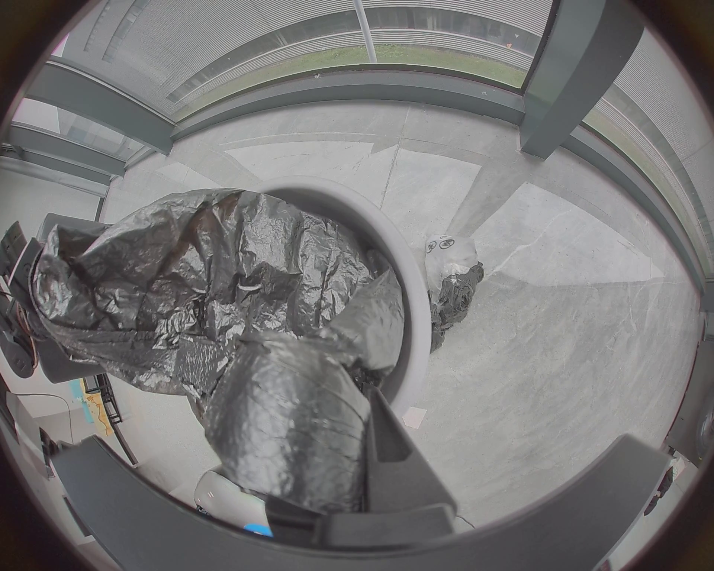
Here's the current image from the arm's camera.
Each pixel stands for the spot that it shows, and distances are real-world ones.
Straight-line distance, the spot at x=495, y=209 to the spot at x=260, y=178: 0.56 m.
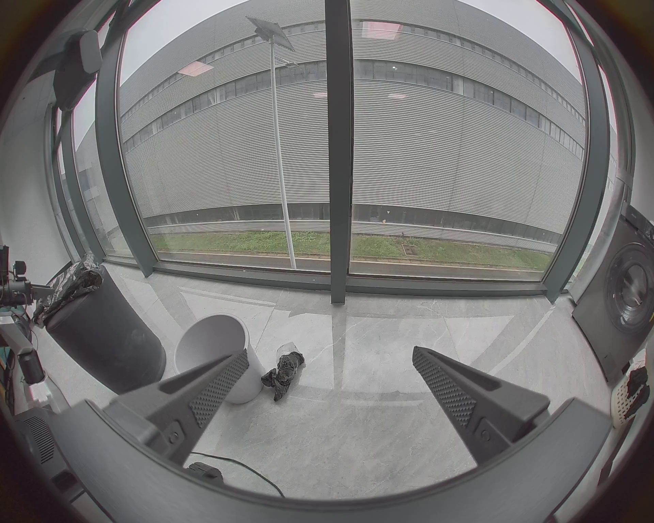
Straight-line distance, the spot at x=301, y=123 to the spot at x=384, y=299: 0.85 m.
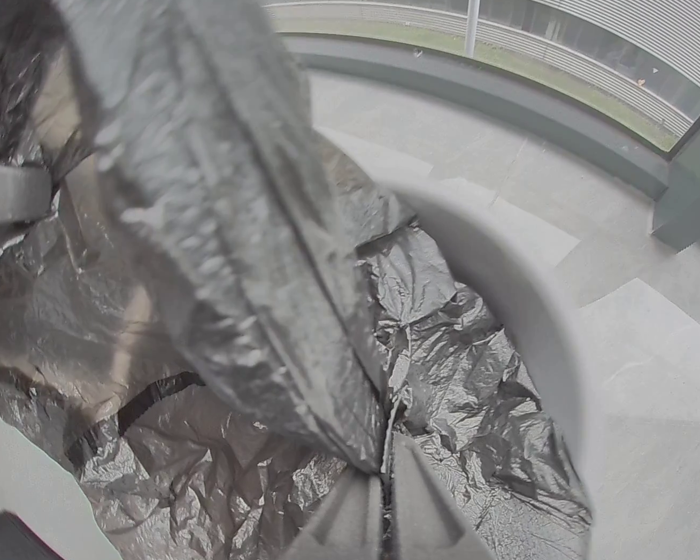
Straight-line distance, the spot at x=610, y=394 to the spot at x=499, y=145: 0.42 m.
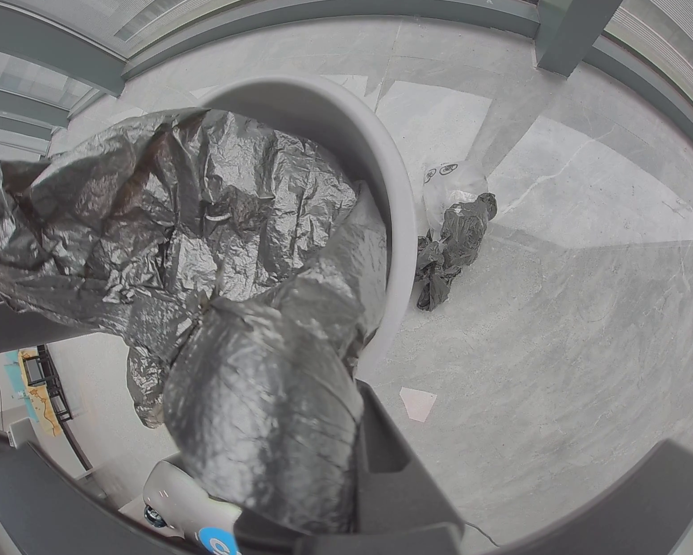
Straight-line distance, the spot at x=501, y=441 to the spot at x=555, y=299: 0.26 m.
